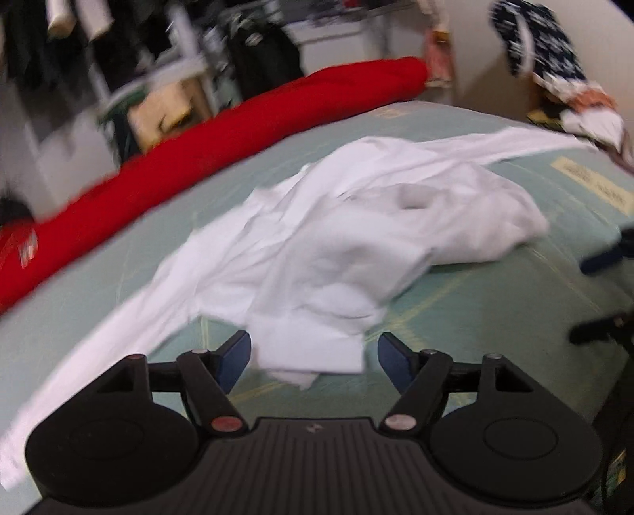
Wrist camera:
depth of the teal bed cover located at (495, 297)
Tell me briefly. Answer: Roughly 21 centimetres.
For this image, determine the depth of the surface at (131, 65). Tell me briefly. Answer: Roughly 158 centimetres from the viewpoint.
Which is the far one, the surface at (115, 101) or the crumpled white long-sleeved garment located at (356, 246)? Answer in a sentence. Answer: That's the surface at (115, 101).
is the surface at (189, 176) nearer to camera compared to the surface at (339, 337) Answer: no
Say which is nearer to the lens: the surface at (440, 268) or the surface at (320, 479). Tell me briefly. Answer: The surface at (320, 479).
